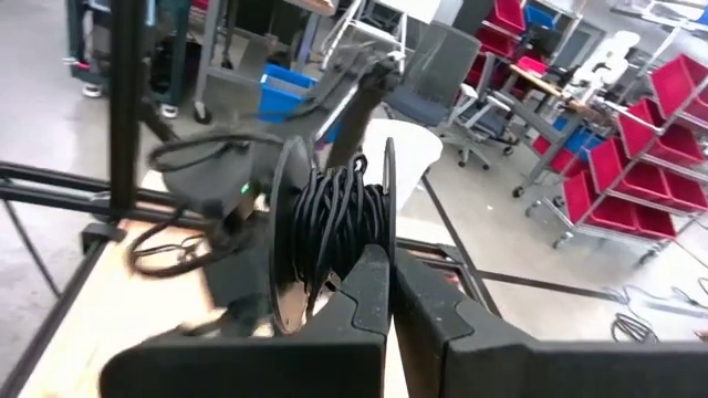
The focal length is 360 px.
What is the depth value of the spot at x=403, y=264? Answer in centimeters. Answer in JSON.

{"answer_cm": 9.1}

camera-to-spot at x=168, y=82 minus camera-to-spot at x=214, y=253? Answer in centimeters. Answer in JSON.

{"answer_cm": 202.5}

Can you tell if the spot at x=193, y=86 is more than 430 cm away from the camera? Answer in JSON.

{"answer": false}

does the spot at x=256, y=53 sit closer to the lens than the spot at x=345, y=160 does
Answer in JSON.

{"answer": false}

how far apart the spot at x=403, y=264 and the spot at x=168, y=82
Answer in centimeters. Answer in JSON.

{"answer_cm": 269.3}

